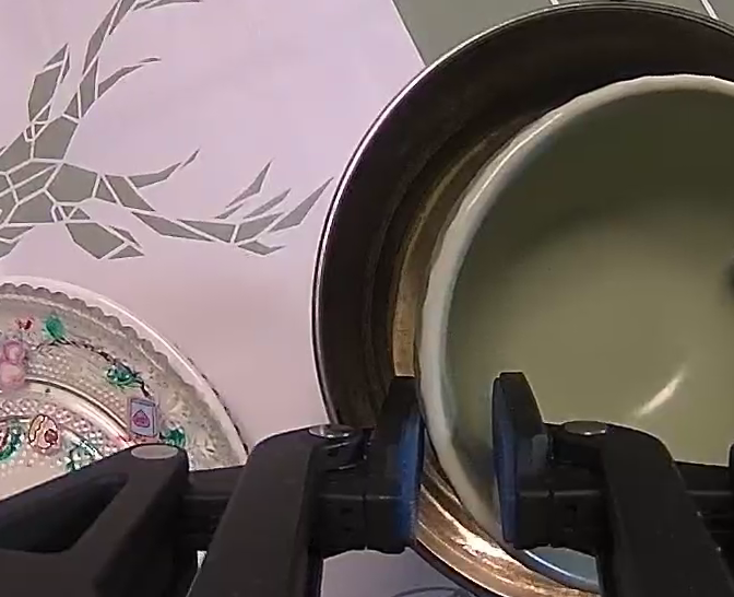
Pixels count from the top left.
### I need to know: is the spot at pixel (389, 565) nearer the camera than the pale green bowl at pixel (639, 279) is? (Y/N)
N

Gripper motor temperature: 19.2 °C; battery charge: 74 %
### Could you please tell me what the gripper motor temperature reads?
19.2 °C

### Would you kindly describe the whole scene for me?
A black gripper with blue inner pads reaches in from the bottom of the view, its jaws on either side of the rim of a pale green bowl that sits inside a larger metal one. To the left is part of a plate or dish with a scalloped edge and colourful decorations. The surface beneath is covered in a pale pinkish cloth with a grey, branching, mosaic-like print.

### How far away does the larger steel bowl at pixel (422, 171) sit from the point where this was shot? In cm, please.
That's 14.7 cm.

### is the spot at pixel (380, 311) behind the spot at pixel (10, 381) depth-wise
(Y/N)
N

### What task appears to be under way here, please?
The gripper seems to be grasping the pale green bowl by its rim, either to lift it out of the metal bowl or to place it there.

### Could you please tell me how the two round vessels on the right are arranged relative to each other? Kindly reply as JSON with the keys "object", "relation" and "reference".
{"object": "pale green bowl", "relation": "in", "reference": "metal bowl"}

